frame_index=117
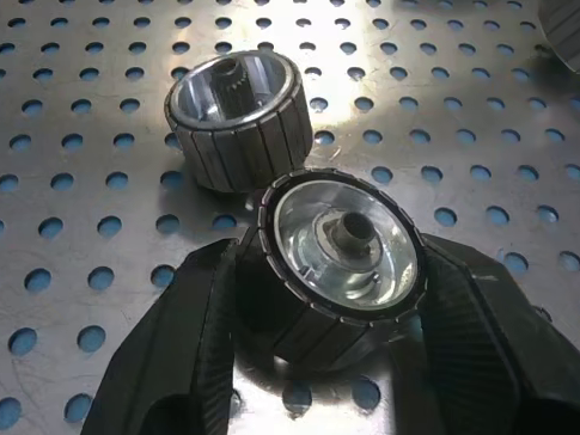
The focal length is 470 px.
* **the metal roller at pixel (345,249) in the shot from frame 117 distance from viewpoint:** 9.6cm
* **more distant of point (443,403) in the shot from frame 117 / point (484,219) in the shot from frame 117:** point (484,219) in the shot from frame 117
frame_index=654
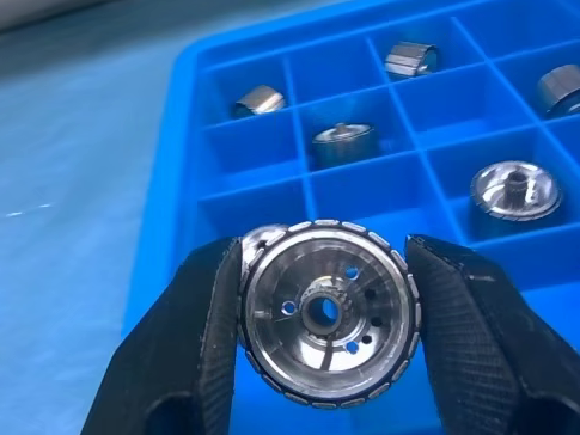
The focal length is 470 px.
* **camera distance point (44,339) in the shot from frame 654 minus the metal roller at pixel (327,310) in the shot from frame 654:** 14.3cm
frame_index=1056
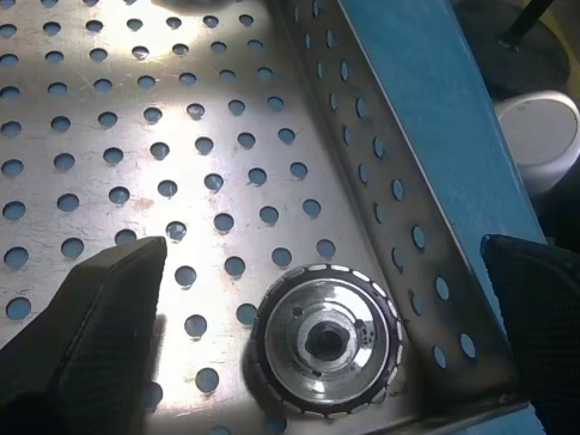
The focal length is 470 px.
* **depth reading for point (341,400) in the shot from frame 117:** 10.2cm
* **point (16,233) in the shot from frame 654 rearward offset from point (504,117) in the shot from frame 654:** 7.9cm
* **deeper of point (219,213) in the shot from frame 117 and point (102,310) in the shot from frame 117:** point (219,213) in the shot from frame 117
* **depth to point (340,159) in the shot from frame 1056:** 16.3cm
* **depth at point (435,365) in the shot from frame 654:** 9.2cm
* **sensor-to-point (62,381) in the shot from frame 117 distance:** 10.1cm
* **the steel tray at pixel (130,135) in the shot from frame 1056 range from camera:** 15.5cm
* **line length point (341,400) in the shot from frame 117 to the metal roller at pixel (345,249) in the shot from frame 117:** 3.4cm
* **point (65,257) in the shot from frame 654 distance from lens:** 28.1cm
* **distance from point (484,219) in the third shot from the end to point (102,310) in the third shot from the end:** 10.5cm
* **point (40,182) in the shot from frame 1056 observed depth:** 14.2cm
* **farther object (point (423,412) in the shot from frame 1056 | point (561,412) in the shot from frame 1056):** point (423,412) in the shot from frame 1056
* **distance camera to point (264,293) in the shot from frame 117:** 9.4cm
